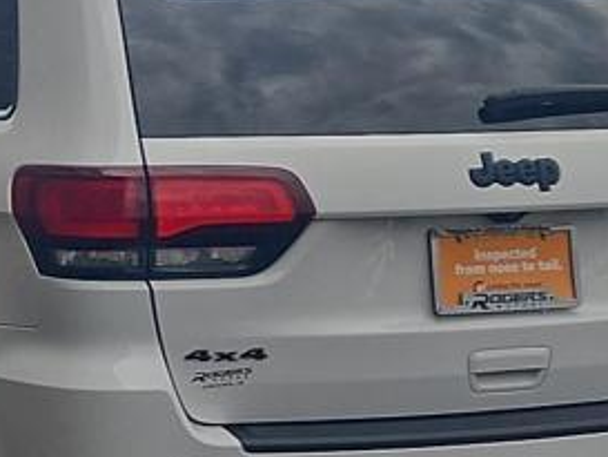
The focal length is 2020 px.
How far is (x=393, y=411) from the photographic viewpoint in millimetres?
3968

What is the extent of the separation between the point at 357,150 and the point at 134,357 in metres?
0.60

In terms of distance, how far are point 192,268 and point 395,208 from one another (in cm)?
42

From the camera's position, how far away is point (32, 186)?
395 cm

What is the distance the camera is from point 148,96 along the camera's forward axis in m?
3.96

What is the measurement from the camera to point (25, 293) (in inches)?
154

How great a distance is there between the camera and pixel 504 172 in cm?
407

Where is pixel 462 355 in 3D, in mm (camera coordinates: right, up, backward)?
(314, -252, -4013)

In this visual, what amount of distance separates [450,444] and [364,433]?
0.18m

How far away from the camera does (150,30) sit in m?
4.05

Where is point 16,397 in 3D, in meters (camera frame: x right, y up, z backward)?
(-0.56, -0.33, -3.92)

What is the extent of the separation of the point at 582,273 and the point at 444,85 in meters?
0.48

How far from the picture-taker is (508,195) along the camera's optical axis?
4.06 metres

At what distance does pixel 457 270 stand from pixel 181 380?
0.61 m

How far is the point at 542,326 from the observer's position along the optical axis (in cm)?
408

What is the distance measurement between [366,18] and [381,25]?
0.04 meters

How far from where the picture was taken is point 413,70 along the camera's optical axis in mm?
4160

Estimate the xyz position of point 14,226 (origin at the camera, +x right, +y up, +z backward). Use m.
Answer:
(-0.57, 0.00, -3.97)
